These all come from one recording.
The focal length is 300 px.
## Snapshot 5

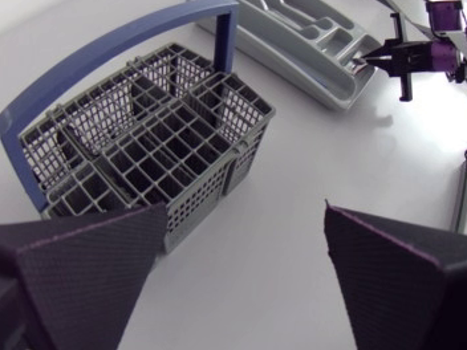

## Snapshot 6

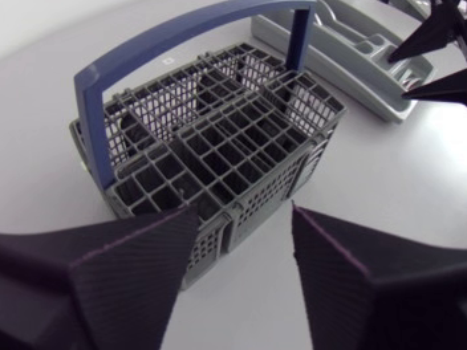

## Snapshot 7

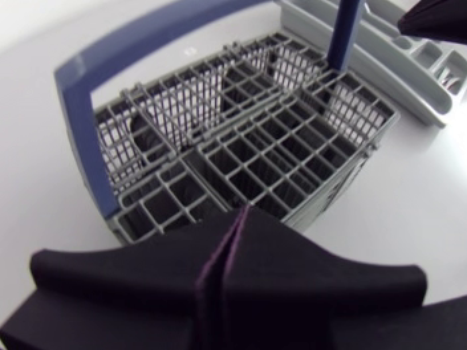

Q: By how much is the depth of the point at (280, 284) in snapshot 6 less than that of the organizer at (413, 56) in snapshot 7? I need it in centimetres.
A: 14.7
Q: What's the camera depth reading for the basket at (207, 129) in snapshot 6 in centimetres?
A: 23.5
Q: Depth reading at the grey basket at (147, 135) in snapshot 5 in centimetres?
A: 24.5
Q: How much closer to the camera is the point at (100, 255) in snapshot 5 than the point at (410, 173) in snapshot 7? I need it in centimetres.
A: 26.2
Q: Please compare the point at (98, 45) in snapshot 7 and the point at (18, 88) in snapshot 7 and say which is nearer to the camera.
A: point at (98, 45) in snapshot 7
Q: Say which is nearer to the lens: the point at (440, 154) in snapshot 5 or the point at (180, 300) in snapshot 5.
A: point at (180, 300) in snapshot 5
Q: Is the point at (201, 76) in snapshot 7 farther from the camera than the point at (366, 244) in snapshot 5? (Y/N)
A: Y.
